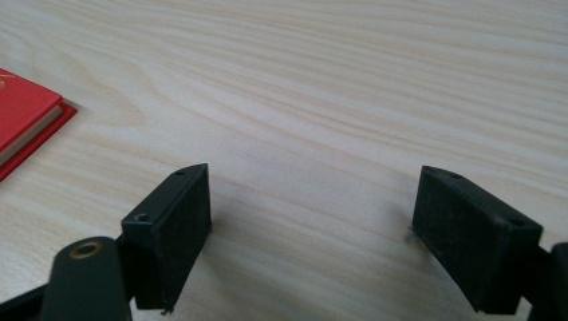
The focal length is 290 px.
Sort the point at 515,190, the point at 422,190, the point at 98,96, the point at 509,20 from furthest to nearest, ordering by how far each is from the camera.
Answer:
1. the point at 509,20
2. the point at 98,96
3. the point at 515,190
4. the point at 422,190

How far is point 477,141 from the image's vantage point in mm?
121

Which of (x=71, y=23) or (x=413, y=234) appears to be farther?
(x=71, y=23)

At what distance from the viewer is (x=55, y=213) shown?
10.6 centimetres

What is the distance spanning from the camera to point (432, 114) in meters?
0.128

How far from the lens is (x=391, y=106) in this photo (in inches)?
5.15

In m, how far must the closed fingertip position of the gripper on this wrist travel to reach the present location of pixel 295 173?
0.005

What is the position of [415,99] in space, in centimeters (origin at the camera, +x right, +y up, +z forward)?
(6.0, 2.8, 13.3)

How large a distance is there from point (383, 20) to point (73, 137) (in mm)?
165

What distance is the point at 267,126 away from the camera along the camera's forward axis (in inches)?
4.94

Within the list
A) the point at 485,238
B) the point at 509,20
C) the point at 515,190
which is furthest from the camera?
the point at 509,20

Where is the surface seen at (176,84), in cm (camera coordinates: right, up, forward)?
(-5.1, 3.6, 13.8)

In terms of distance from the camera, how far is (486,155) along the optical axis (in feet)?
0.386

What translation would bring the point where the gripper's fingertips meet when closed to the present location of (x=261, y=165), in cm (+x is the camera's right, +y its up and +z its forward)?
(-1.7, 0.5, 0.3)

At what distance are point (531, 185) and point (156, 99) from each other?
0.160 m

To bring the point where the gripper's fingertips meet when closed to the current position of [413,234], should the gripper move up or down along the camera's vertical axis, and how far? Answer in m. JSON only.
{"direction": "down", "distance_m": 0.020}

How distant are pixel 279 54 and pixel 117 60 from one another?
0.269 ft

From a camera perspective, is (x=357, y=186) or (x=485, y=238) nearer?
(x=485, y=238)

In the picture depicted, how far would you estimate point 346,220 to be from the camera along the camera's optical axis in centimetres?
10.4

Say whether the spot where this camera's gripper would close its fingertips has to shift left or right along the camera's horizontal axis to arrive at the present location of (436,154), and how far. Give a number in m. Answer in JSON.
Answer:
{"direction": "right", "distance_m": 0.053}

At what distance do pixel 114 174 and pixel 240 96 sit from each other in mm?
61

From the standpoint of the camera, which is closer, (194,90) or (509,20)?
(194,90)

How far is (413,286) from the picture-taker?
0.305 feet

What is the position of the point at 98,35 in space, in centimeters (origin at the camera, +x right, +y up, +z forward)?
(-10.0, 6.8, 15.6)

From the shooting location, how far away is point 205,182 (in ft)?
0.275

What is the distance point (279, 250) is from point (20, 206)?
97 millimetres

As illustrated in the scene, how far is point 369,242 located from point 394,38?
11.2cm
